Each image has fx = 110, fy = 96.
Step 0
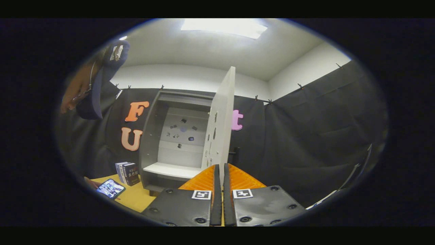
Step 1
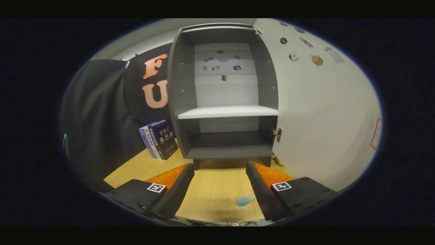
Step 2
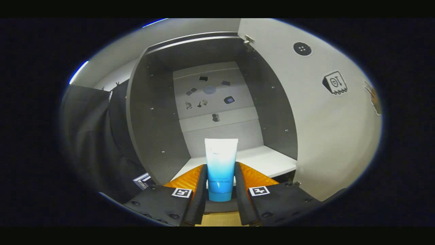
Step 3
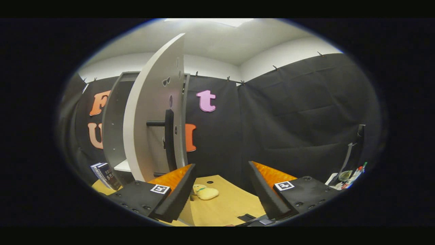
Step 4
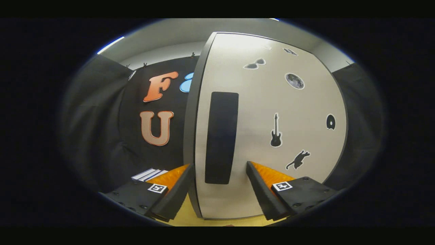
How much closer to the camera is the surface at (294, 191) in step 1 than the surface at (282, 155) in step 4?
0.109m
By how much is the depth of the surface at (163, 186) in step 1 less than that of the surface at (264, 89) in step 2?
0.339m
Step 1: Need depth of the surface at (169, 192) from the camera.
0.068m
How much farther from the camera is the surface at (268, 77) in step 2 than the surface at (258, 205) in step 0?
0.295m
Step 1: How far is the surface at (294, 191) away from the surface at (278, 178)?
0.033m
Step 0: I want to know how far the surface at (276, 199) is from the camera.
0.051m
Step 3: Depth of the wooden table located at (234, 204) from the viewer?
0.496m
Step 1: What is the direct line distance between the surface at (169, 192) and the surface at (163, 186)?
0.008m
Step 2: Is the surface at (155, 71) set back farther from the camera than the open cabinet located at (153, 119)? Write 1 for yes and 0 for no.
1
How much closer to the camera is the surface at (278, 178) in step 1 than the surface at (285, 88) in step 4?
0.078m
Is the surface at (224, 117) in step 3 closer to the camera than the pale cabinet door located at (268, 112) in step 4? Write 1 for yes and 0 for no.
0
